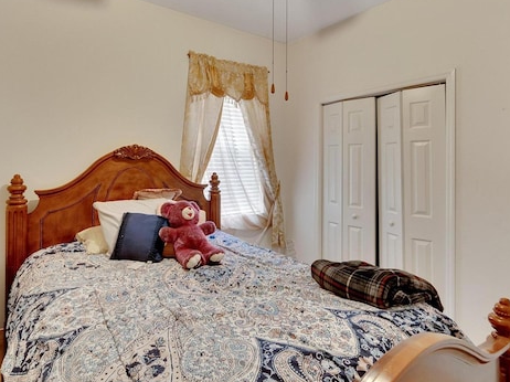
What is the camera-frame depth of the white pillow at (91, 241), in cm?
209.2
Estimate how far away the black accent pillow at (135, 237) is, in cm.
191.7
